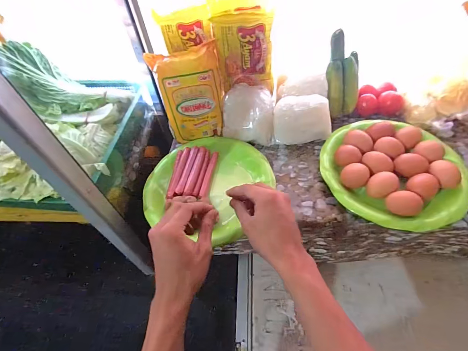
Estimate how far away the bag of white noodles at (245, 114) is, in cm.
54.0
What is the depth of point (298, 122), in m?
0.50
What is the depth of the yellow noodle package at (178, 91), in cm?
53.4
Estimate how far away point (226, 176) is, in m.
0.49
